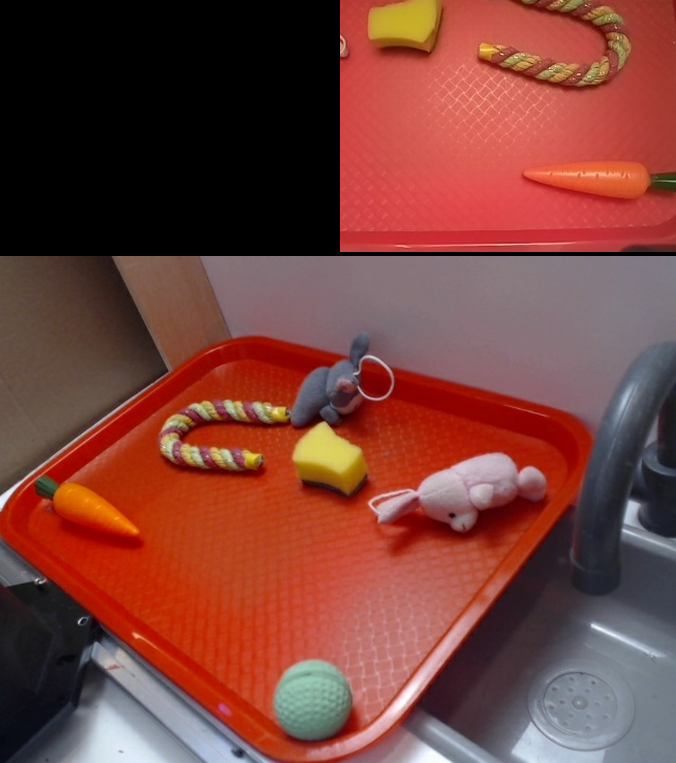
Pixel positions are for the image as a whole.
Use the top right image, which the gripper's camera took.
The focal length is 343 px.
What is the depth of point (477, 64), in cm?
28.4
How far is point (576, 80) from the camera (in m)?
0.274
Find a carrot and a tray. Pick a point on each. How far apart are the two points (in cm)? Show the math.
Carrot: at (600, 179), depth: about 25.9 cm
Tray: at (413, 142), depth: about 28.0 cm
Gap across the image: about 14.9 cm
Depth gap = 28.0 - 25.9 = 2.1 cm
Straight-line distance = sqrt(gap across the image^2 + depth gap^2) = sqrt(14.9^2 + 2.1^2) = 15.0 cm
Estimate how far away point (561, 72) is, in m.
0.271
